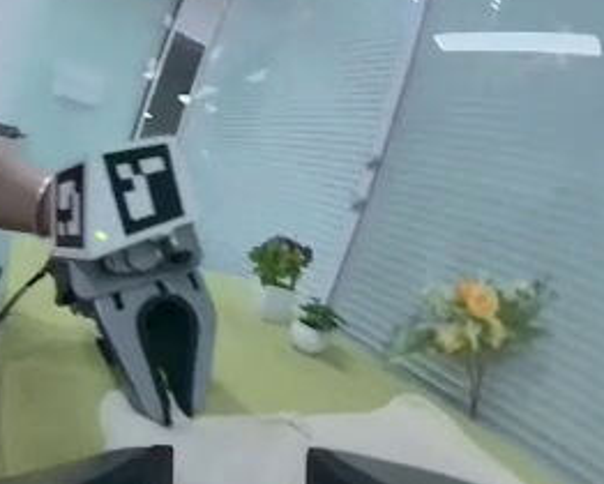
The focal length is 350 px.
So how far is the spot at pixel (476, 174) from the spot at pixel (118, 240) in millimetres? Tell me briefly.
Roughly 624 millimetres.

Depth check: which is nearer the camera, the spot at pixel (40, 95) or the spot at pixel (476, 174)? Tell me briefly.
Going with the spot at pixel (476, 174).

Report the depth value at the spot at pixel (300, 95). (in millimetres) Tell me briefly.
Estimated at 1000 millimetres.

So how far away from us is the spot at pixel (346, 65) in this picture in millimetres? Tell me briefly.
898 millimetres from the camera.

